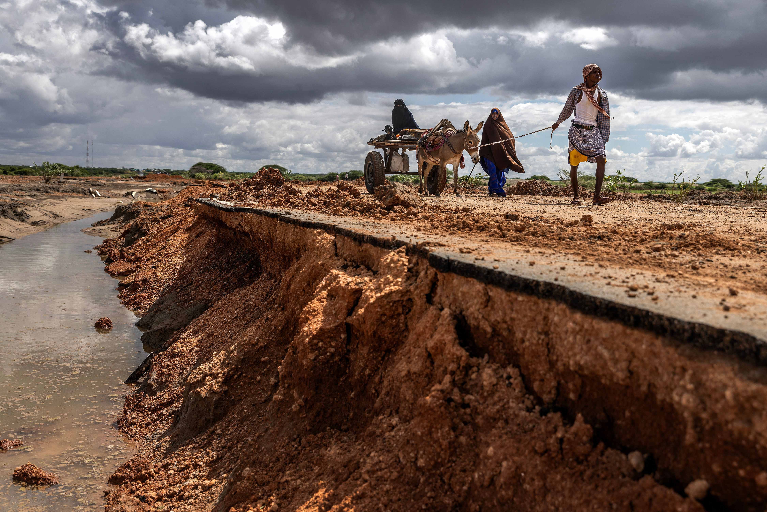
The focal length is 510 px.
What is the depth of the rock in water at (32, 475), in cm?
395.1
